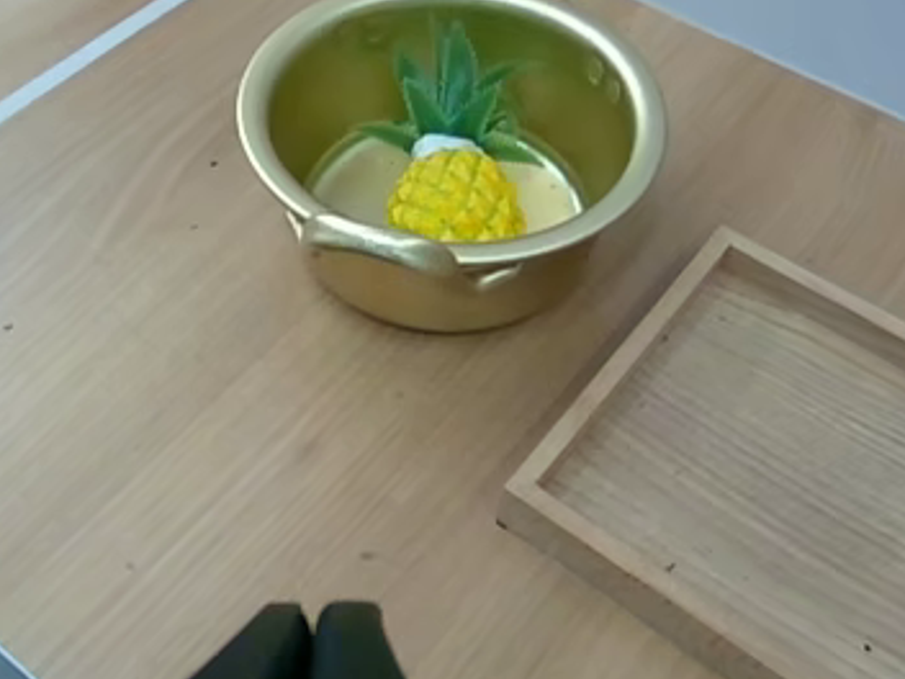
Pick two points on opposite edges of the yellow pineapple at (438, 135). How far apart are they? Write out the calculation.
Physical size ≈ 5.7 cm
Opposite edges: (391, 141), (513, 127)
Apparent size = √((513 - 391)² + (141 - 127)²) = 123 px
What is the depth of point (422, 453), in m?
0.379
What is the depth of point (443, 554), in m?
0.355
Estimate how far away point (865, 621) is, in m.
0.336
